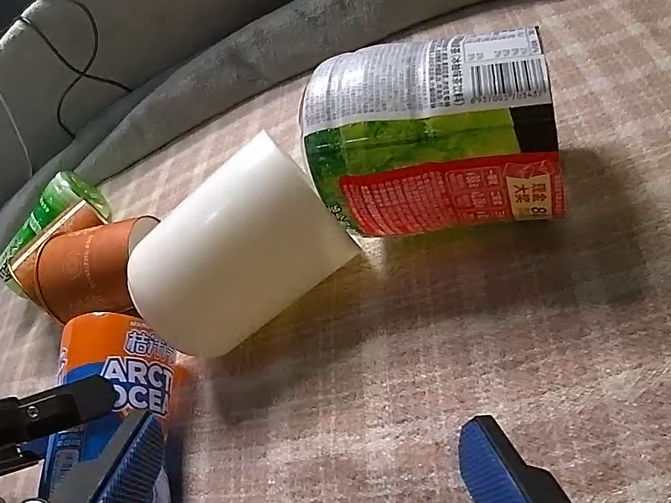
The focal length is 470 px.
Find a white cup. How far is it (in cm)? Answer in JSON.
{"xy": [251, 240], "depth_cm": 18.5}
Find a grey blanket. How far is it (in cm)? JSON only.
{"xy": [365, 7], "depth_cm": 28.9}
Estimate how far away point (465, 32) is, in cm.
26.8
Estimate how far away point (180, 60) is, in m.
0.379
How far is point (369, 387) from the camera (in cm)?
18.5
